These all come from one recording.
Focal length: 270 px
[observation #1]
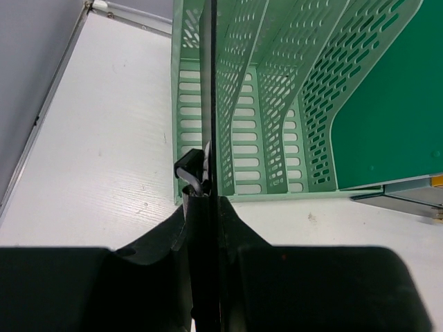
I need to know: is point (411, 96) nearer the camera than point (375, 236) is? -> yep
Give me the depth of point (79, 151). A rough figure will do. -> 0.44 m or so.
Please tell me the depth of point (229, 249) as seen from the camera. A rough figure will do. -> Its depth is about 0.07 m.
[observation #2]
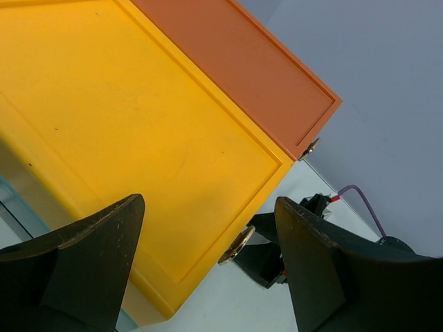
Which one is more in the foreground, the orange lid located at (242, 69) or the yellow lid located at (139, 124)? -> The yellow lid is closer.
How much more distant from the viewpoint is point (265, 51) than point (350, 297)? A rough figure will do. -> Depth difference is 0.26 m.
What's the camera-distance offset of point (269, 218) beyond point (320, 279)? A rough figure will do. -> 0.27 m.
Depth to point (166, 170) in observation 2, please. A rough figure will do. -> Its depth is about 0.18 m.
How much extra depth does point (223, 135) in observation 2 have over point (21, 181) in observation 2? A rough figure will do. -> 0.05 m, approximately.
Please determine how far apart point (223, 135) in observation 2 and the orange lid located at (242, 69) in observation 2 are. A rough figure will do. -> Somewhere around 0.10 m.
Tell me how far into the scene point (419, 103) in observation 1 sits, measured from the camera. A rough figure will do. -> I'd estimate 0.33 m.
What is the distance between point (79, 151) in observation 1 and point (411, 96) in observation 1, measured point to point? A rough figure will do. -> That's roughly 0.48 m.
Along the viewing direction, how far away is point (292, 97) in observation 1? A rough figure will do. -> The camera is 0.38 m from point (292, 97) in observation 1.
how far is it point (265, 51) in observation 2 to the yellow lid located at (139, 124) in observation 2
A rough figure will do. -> ~0.21 m
